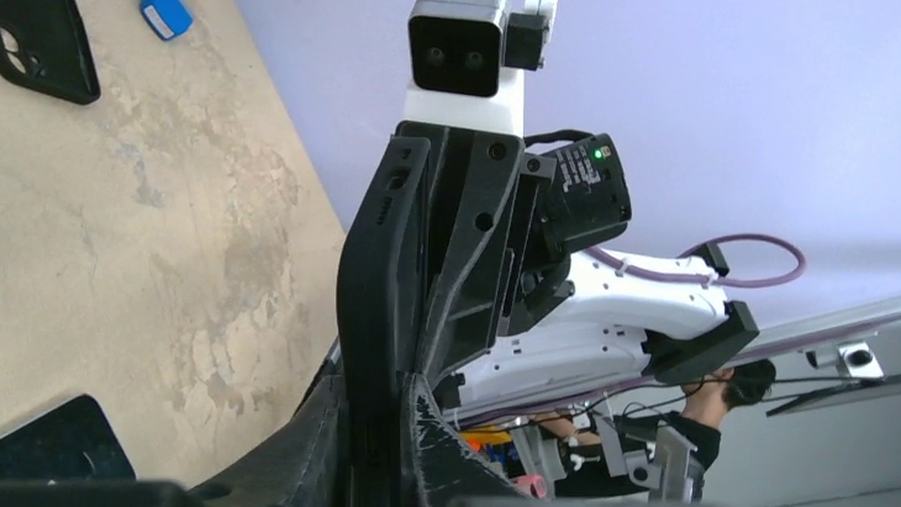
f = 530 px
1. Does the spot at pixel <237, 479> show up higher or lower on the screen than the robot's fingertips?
lower
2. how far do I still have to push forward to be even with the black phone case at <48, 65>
28.9 centimetres
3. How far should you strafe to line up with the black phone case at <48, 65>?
left by 24.3 centimetres
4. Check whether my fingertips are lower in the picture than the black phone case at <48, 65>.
yes
